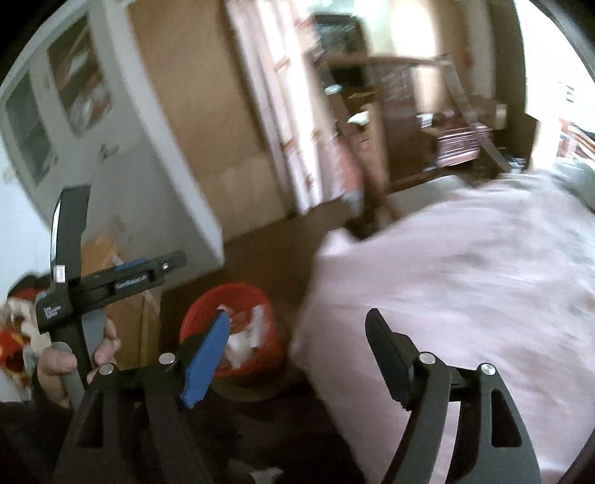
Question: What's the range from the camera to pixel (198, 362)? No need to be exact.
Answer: 75 mm

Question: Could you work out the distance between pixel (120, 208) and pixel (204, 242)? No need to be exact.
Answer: 521 mm

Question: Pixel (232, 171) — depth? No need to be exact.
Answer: 1381 mm

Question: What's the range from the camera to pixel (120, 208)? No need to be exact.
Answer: 872 mm

